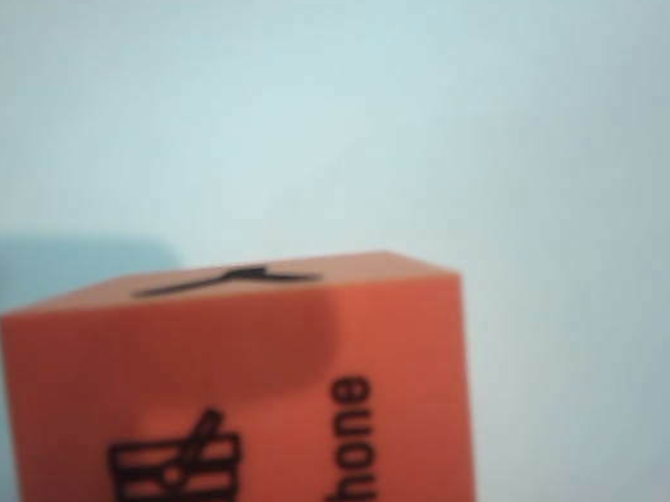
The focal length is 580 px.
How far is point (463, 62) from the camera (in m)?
0.17
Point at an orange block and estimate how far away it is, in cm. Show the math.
Pixel: (265, 414)
Edge pixels: (14, 441), (468, 406)
Apparent size = √((468 - 14)² + (441 - 406)²) = 455 px
Physical size ≈ 5.2 cm
Distance from the camera = focal length · physical size / apparent size = 580 · 5.2 / 455 = 6.6 cm
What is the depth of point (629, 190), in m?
0.17
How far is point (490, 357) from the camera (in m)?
0.16
